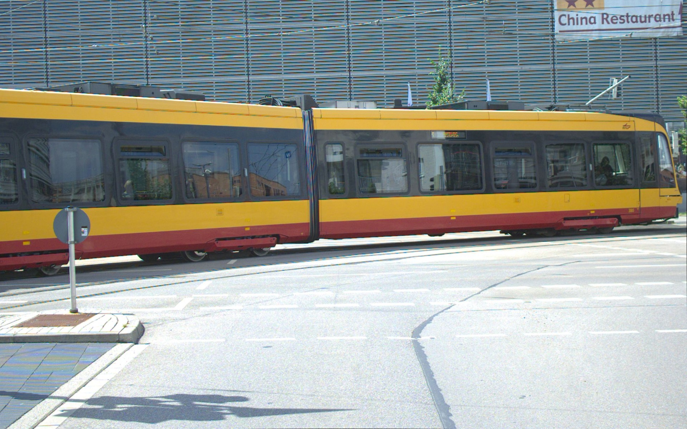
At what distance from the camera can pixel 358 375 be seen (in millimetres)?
9915

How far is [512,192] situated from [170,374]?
21993 mm

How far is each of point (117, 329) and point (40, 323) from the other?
1.16 meters

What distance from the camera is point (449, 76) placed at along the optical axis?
64403 millimetres

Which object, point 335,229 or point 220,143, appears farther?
point 335,229

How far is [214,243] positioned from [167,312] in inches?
413

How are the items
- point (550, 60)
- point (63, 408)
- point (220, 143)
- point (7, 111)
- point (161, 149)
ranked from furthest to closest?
point (550, 60) → point (161, 149) → point (220, 143) → point (7, 111) → point (63, 408)

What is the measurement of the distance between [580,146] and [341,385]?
1076 inches

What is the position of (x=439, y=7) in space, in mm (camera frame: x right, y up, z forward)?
(5206, 10628, 64662)

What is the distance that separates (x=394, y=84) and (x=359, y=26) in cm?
357

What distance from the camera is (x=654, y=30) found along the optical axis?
210ft

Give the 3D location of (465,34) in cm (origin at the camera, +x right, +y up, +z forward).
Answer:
(654, 919, 6432)

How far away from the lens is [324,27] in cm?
6481

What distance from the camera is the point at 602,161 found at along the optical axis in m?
32.9

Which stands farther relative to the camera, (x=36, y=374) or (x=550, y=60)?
(x=550, y=60)

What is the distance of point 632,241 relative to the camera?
28594 mm

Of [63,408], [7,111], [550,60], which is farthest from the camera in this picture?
[550,60]

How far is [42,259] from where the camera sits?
2136 centimetres

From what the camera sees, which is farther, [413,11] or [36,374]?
[413,11]

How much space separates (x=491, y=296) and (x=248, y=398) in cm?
784

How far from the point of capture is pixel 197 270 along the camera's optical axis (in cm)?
2225

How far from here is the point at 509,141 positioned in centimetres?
3131

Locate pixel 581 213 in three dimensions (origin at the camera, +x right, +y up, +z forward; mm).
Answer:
(6335, -82, 32287)
